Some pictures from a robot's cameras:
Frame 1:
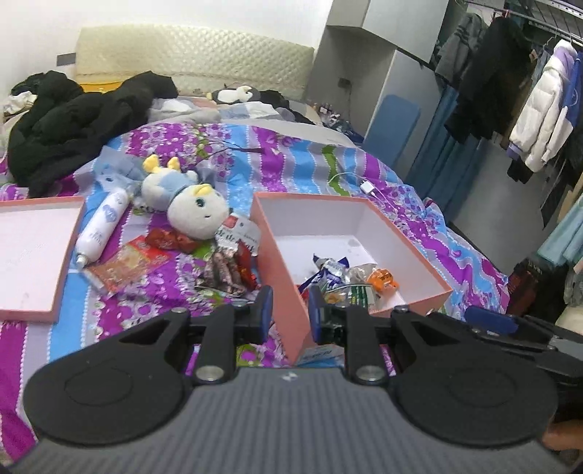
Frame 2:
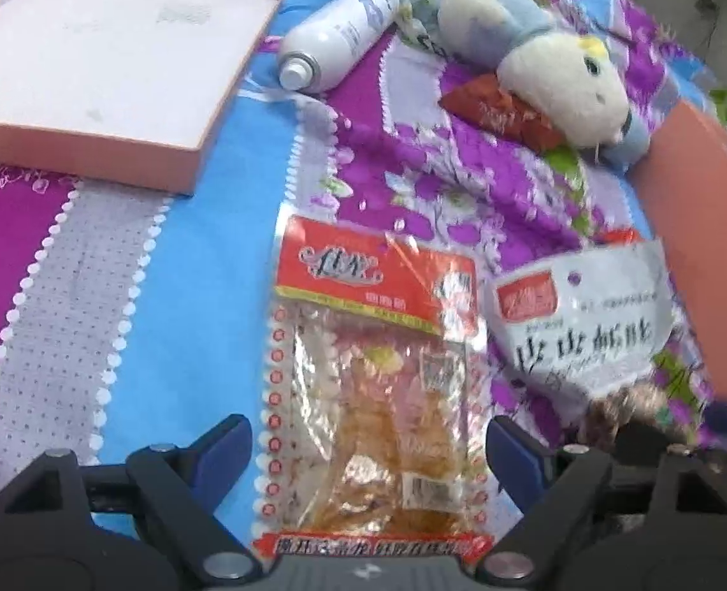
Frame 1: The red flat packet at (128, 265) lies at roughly 454 mm from the camera.
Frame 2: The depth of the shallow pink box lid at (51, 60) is 284 mm.
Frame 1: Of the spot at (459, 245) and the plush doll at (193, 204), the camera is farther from the spot at (459, 245).
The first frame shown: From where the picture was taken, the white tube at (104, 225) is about 461 mm away.
